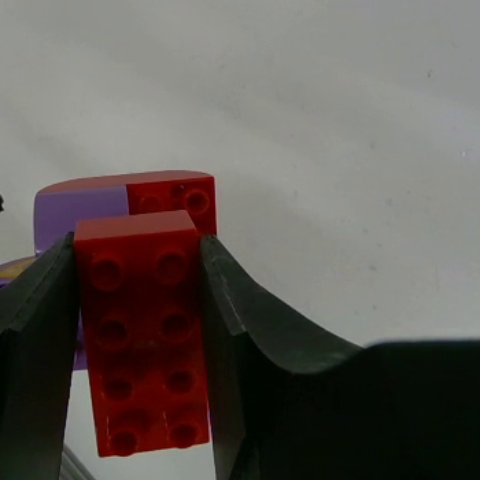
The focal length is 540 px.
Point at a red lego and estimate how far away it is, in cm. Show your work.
Location: (137, 261)
Edges: (134, 216), (157, 448)
Apparent size = √((157 - 134)² + (448 - 216)²) = 233 px
Real size ≈ 6.3 cm
Distance = focal length · real size / apparent size = 540 · 6.3 / 233 = 14.6 cm
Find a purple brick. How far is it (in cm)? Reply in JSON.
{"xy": [58, 210], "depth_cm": 18.5}
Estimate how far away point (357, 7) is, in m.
0.285
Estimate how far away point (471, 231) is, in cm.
25.4
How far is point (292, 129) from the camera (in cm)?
30.9
